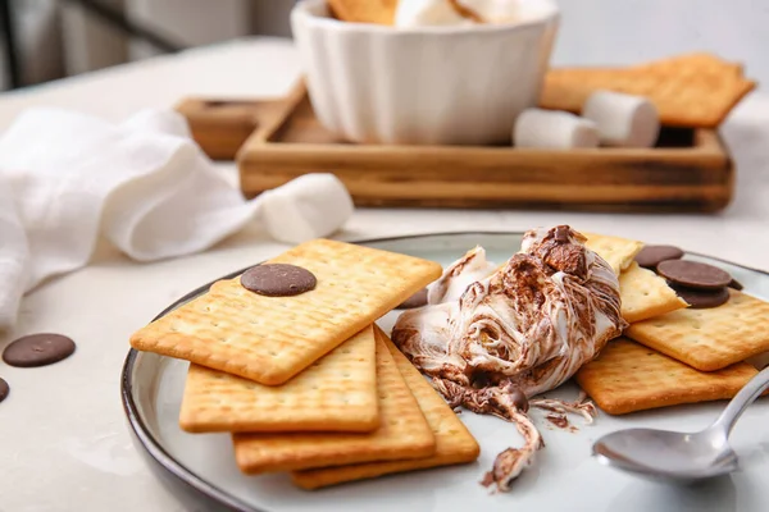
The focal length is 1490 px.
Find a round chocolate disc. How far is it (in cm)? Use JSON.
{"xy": [694, 274], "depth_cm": 42.3}
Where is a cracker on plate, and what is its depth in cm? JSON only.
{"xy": [287, 319], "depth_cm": 37.9}
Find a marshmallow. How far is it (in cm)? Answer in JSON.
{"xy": [305, 208], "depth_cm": 51.2}
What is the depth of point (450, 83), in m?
0.56
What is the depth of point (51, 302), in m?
0.46
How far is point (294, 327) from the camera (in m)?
0.37
